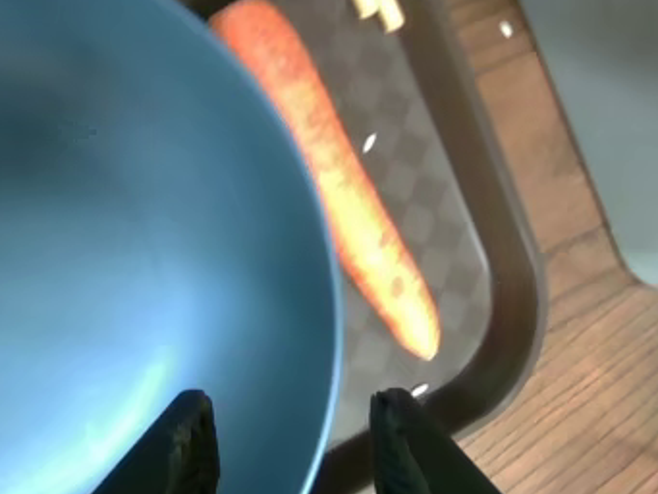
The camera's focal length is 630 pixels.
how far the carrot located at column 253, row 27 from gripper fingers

I estimate 0.13 metres.

